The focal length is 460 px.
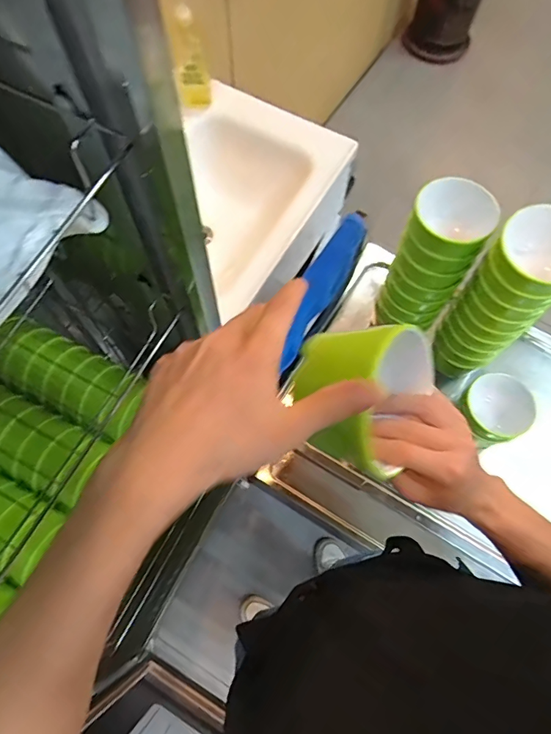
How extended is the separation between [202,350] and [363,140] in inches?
85.55

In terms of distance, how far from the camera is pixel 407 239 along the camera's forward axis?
62.3cm

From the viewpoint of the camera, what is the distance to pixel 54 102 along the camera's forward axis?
346 mm

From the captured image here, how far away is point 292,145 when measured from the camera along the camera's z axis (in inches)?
40.88

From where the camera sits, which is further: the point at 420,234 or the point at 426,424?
the point at 420,234

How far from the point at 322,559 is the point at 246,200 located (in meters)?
0.975

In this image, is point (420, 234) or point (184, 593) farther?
point (184, 593)

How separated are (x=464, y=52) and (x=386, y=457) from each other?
2.468 metres

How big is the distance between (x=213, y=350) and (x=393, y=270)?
503 mm

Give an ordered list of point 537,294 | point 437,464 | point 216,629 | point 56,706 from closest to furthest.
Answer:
point 56,706 < point 437,464 < point 537,294 < point 216,629

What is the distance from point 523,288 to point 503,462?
487mm

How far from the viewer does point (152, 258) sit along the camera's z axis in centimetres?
51.0

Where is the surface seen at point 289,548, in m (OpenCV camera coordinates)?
(0.043, 0.560, 1.375)

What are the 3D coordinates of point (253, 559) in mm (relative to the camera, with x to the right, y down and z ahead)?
(-68, 589, 1358)

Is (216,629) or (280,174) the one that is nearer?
(280,174)

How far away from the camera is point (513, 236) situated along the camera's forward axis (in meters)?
0.590

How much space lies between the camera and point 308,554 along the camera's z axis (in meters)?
1.371

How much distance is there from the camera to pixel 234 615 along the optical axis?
1298 mm

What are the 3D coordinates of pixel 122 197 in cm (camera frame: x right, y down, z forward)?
(-13.7, -15.1, 42.5)

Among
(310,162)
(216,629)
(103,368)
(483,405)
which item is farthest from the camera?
(216,629)

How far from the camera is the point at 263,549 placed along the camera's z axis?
1.370 meters

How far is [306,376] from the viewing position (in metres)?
0.339

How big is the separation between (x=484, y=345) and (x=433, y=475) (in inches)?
16.59
